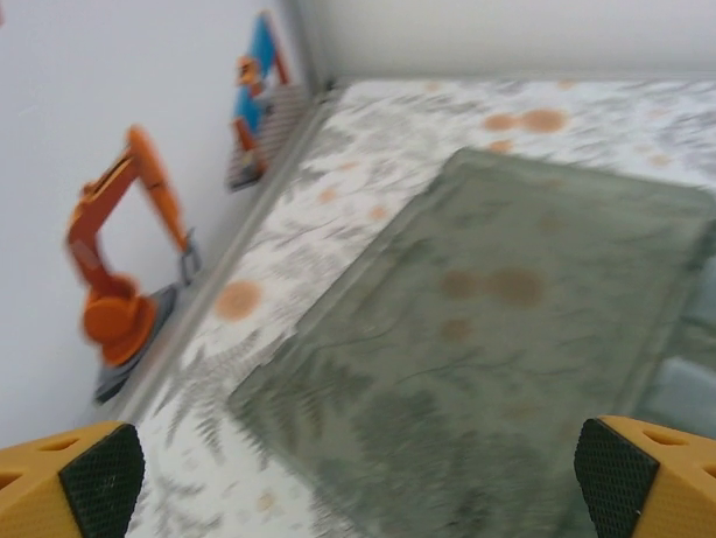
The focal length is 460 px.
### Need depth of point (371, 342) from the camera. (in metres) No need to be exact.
Point (371, 342) sits about 0.33 m away.

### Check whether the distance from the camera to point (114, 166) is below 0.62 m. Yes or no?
Yes.

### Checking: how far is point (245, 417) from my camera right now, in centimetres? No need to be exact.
31 cm.

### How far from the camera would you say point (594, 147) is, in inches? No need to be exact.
Close to 16 in.

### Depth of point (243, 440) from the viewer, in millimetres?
I'd say 300 mm.

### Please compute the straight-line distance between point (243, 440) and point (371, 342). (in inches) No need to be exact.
About 4 in, straight-line.

